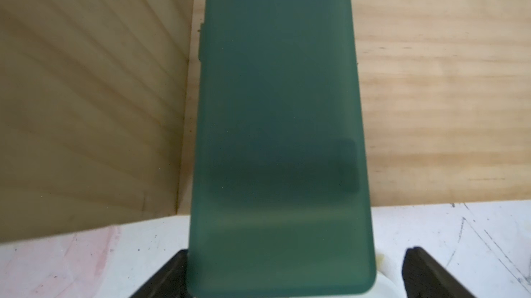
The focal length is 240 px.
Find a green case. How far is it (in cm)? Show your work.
Pixel: (281, 225)
Edge pixels: (198, 107), (360, 107)
Apparent size = 360 - 198 = 162 px
Physical size ≈ 6.6 cm
Depth = focal length · physical size / apparent size = 240 · 6.6 / 162 = 9.8 cm
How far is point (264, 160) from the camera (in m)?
0.10
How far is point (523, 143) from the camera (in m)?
0.12
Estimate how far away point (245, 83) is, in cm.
10.2
